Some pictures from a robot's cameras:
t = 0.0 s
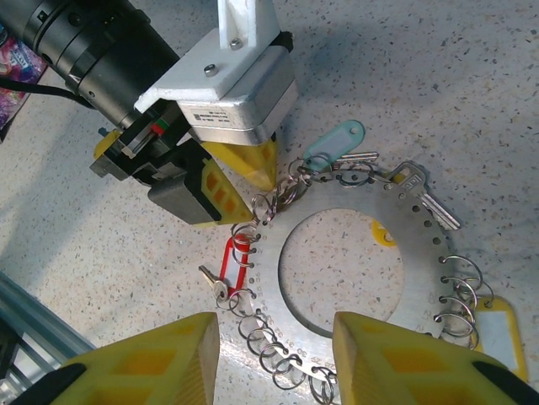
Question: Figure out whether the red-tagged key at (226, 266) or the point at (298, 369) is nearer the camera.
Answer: the point at (298, 369)

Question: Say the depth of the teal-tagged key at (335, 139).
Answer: 0.241 m

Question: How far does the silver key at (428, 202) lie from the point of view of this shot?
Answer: 0.207 m

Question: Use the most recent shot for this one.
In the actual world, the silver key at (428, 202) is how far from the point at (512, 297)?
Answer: 0.068 m

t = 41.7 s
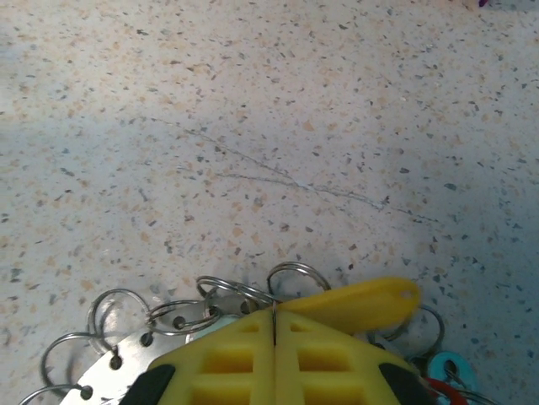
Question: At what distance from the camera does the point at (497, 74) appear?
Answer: 0.148 m

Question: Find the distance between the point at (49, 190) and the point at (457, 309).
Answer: 0.161 m

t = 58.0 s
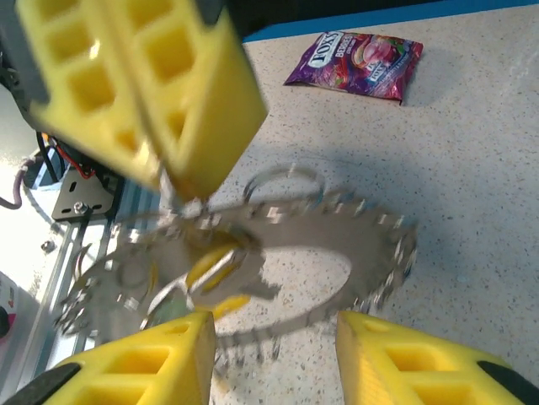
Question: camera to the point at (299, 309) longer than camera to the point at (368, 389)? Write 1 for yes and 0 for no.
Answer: 1

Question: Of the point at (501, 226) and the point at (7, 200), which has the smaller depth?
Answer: the point at (501, 226)

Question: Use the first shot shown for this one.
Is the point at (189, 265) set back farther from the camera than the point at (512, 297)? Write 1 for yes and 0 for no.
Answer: 1

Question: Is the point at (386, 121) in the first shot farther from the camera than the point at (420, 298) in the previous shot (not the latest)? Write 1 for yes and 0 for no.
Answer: 1

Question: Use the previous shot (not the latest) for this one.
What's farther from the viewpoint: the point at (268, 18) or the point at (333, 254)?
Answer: the point at (268, 18)

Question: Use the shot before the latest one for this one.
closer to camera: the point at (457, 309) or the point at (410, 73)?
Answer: the point at (457, 309)

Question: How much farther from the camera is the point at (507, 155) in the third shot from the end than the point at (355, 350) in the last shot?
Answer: 0.118 m

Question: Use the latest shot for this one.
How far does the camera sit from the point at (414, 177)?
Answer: 0.355 m

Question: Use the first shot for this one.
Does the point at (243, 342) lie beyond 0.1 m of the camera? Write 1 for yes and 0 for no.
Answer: 1

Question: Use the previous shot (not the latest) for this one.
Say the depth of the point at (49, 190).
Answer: 0.132 m

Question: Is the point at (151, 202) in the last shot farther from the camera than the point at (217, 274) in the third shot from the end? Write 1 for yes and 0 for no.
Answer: 1

